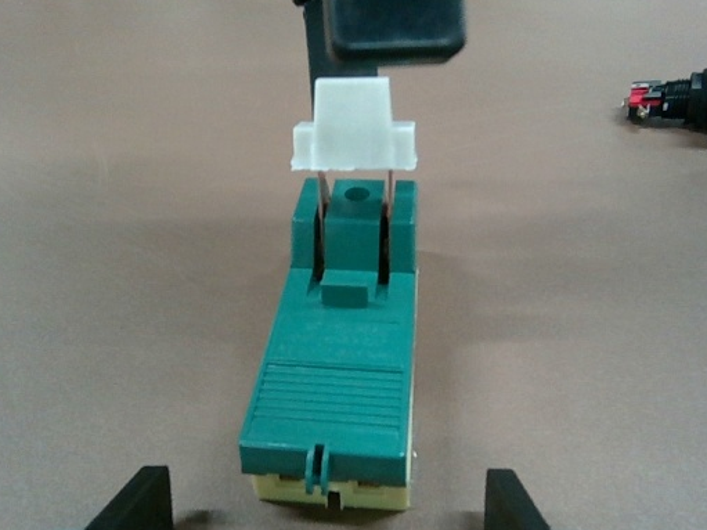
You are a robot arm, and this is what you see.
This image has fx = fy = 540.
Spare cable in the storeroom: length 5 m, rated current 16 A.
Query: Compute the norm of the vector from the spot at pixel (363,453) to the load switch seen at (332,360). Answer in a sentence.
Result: The straight-line distance between the spot at pixel (363,453) and the load switch seen at (332,360) is 3.1 centimeters.
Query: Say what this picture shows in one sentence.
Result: A teal switch with a white crossbar and a black handle sits on a plain brownish-grey surface, with two dark gripper fingertips at the bottom edge.
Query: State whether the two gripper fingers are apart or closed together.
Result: The gripper fingers are apart.
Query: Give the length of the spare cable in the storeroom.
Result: The spare cable is 5 m long.
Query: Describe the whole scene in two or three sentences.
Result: A teal switch with a cream base, a white crossbar and a black handle is in the middle of a plain brownish-grey surface. A small black and red part lies at the right edge, cut off by the frame. Two dark gripper fingertips show in the bottom corners.
